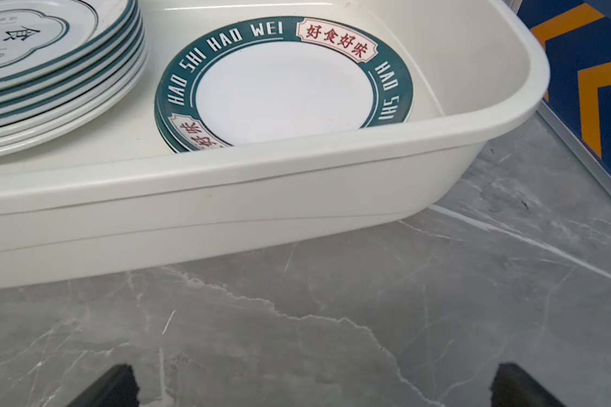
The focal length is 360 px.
Q1. Forward gap along the gripper's pointing direction between gripper tips and the bin at [199, 197] (centimeters)? Roughly is fine. Just the number.
A1. 6

Q2. I'd like to know the vertical offset, gripper frame, from my fingers' line to the bin at [199, 197]. Answer in centimeters. Roughly is fine.
A2. up by 2

Q3. lateral offset of the bin at [199, 197] from the end effector's fingertips. Answer in centimeters. Roughly is fine.
A3. left by 4

